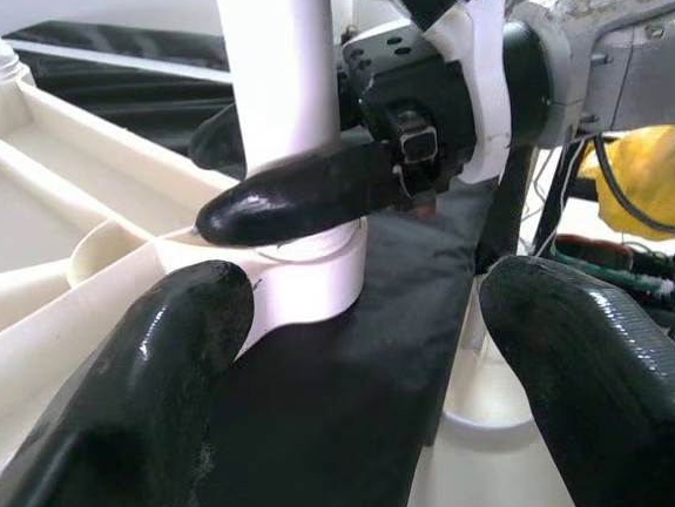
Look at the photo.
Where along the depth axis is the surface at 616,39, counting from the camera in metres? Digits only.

0.158

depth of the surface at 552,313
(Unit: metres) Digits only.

0.076

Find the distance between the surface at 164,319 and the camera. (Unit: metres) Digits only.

0.070

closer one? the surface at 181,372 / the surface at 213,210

surface at 181,372

